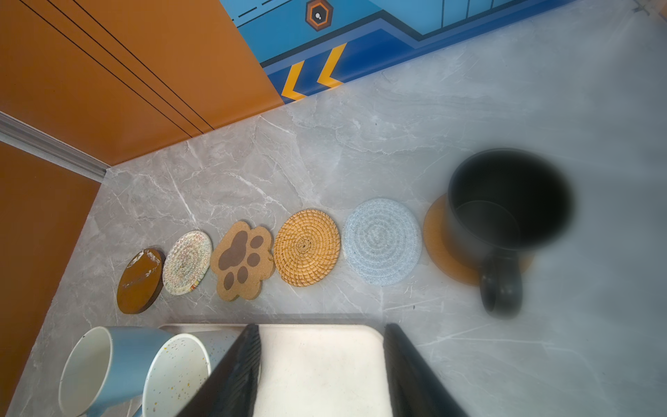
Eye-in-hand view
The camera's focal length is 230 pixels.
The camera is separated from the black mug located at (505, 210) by 25.4 cm.
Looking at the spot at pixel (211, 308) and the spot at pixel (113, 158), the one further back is the spot at pixel (113, 158).
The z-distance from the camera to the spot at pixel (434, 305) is 26.3 cm.
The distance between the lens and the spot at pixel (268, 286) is 34.7 cm.
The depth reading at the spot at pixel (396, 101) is 39.2 cm.
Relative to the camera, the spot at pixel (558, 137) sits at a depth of 28.3 cm.
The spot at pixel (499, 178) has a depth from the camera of 22.5 cm.
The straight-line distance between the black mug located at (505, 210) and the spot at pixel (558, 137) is 12.2 cm.
